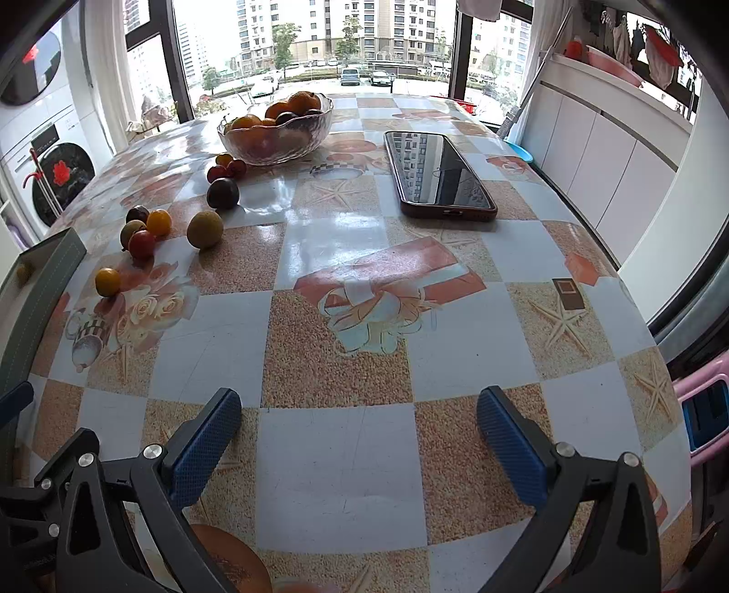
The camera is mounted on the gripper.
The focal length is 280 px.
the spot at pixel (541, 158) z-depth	124 cm
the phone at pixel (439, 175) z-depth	21 cm
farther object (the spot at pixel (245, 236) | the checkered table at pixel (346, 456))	the spot at pixel (245, 236)
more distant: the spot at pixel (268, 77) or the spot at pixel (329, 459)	the spot at pixel (268, 77)
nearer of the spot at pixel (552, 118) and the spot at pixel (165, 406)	the spot at pixel (165, 406)
